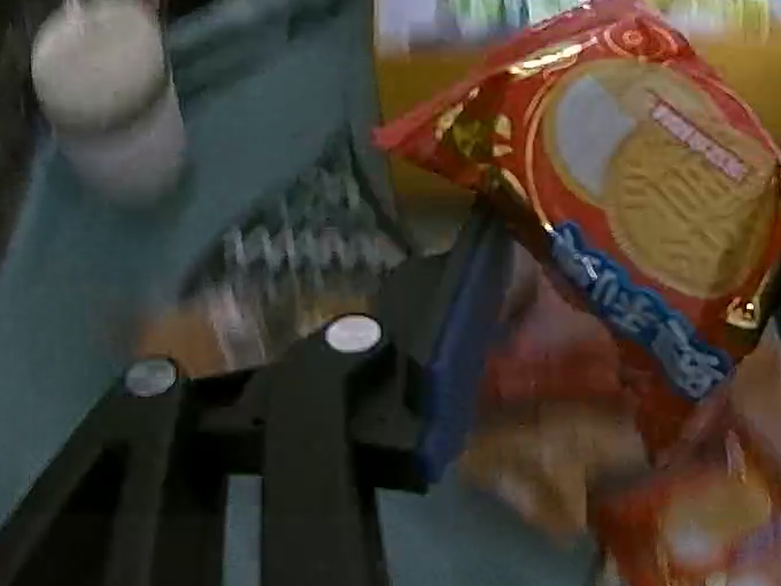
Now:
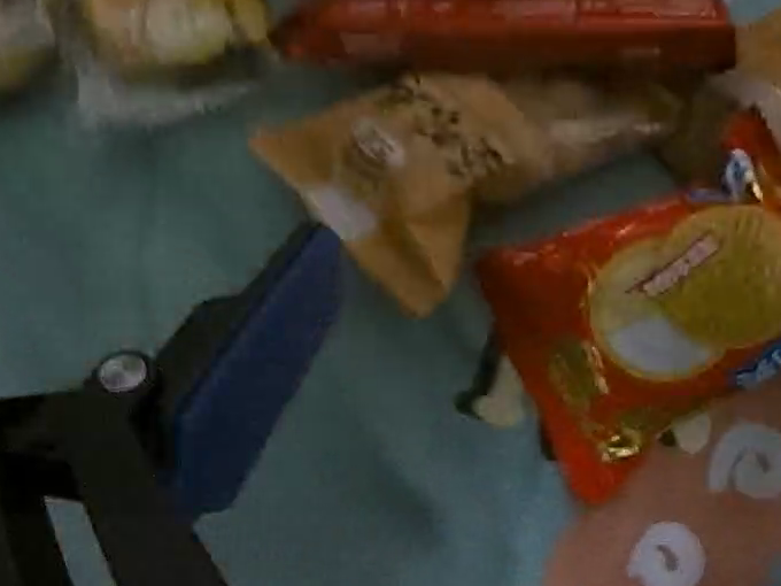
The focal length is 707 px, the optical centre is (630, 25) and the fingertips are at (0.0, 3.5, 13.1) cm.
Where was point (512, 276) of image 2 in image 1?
[615, 516]
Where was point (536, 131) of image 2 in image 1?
[620, 438]
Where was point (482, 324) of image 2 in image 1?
[595, 541]
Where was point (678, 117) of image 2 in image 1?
[697, 418]
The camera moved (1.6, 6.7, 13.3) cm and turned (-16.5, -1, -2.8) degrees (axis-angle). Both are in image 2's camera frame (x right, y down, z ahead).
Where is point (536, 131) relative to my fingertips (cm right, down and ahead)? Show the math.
Match in image 1: (620, 438)
Lens distortion: noticeable, but triangulation still works here
Without the rotation = (620, 438) rotated by (16.5, 1, 2.8) degrees = (620, 198)
Parallax in x = 620 - 536 = 84 px
Pixels from centre = 620 - 630 = -10 px
Depth = (focal length * move right - pixels from centre * move ahead) / parallax = (707 * 1.6 - (-10) * 13.3) / 84 = (1131.2 - (-133)) / 84 = 1264.2 / 84 = 15.1 cm
Right of the camera = (x - centre x) * depth / focal length = (536 - 630) * 15.1 / 707 = -2.0 cm
Down from the camera = (y - centre y) * depth / focal length = (131 - 25) * 15.1 / 707 = 2.3 cm
From the fingertips = (right, down, depth) - fingertips = (-2.0, 2.3, 15.1) - (0.0, 3.5, 13.1) = (-2.0, -1.2, 2.0) cm
Between the fingers? no
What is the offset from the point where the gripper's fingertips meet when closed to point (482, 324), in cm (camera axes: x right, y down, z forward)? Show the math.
Match in image 1: (595, 541)
Lens distortion: noticeable, but triangulation still works here
Without the rotation = (595, 541) rotated by (16.5, 1, 2.8) degrees = (594, 275)
Parallax in x = 594 - 482 = 112 px
Pixels from centre = 594 - 630 = -36 px
Depth = (focal length * move right - pixels from centre * move ahead) / parallax = (707 * 1.6 - (-36) * 13.3) / 112 = (1131.2 - (-478.8)) / 112 = 1610 / 112 = 14.4 cm
Right of the camera ~ -3.3 cm
Down from the camera ~ 6.6 cm
From the fingertips = (right, down, depth) - fingertips = (-3.3, 6.6, 14.4) - (0.0, 3.5, 13.1) = (-3.3, 3.1, 1.3) cm
Between the fingers? no
